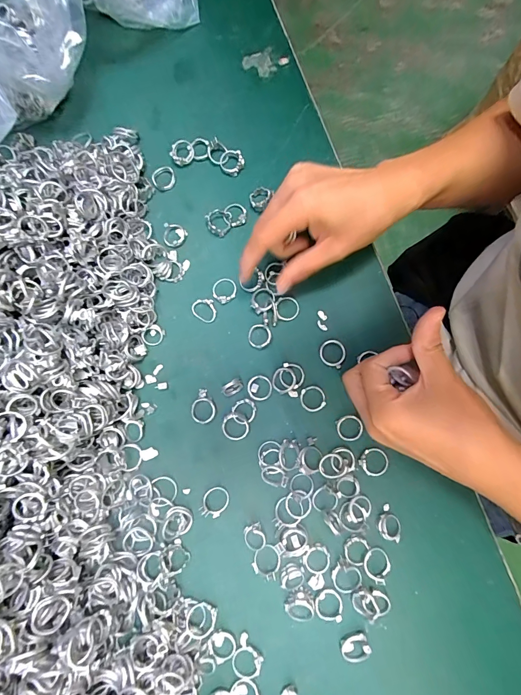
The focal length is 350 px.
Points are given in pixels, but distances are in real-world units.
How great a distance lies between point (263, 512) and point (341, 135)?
1.222 m

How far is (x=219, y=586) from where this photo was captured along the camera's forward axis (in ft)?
0.897

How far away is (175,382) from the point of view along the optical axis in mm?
307

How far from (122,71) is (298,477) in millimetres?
435

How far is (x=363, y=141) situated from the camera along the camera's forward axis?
1.133 meters

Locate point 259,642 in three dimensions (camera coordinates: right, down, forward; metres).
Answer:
(0.000, 0.220, 0.262)

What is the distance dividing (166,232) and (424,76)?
1.362 meters

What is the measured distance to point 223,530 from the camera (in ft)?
0.918

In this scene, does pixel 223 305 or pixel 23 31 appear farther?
pixel 23 31

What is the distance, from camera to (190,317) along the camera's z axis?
31.6 centimetres

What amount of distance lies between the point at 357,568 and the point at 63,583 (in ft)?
0.688

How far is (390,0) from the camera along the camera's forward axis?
1.256m

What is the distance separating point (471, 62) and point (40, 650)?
170.7 centimetres

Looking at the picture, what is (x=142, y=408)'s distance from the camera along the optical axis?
304mm

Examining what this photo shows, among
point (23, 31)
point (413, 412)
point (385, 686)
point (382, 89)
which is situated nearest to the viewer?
point (413, 412)

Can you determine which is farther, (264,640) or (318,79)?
(318,79)

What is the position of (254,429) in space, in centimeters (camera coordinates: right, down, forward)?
(-0.5, 6.8, 29.1)

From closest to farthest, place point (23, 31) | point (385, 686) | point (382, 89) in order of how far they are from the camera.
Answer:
1. point (385, 686)
2. point (23, 31)
3. point (382, 89)

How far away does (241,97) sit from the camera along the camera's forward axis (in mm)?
361

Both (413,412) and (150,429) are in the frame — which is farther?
(150,429)

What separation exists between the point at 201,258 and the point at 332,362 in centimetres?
15.1

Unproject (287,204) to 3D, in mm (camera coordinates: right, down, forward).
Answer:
(19, -98, 242)

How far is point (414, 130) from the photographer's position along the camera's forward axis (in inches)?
44.45
